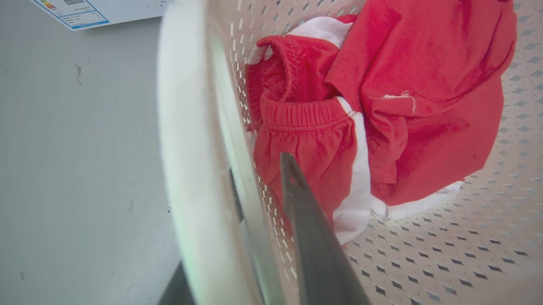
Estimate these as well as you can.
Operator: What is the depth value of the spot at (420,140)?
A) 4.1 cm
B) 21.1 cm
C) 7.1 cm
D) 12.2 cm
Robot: B
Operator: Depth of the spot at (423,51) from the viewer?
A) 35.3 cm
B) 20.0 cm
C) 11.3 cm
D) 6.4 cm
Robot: B
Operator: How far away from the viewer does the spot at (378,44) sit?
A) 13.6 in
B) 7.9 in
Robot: B
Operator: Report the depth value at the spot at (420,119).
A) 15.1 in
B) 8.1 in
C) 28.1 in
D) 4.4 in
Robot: B
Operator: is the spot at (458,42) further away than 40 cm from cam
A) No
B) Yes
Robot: A
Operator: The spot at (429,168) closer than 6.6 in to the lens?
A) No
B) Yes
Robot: A
